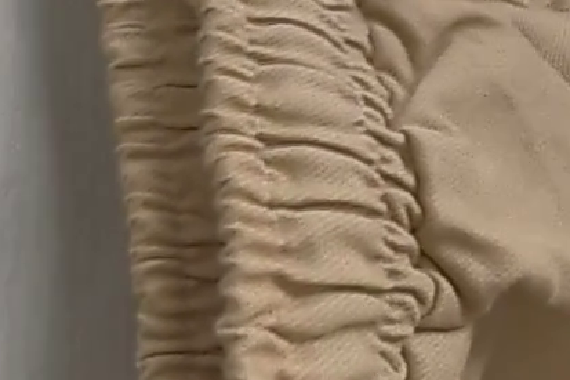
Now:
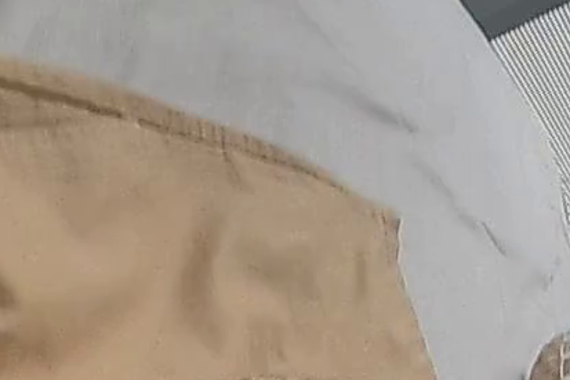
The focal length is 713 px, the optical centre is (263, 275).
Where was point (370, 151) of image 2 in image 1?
out of view
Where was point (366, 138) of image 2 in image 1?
out of view
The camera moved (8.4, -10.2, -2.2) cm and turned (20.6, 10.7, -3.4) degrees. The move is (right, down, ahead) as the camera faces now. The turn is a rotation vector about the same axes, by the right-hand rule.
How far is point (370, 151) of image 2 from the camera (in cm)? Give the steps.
Same point in image 1: out of view, so can't triangulate
Depth by eye ≈ 58.7 cm
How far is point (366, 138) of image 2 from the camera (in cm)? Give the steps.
Same point in image 1: out of view, so can't triangulate
Depth by eye ≈ 58.9 cm
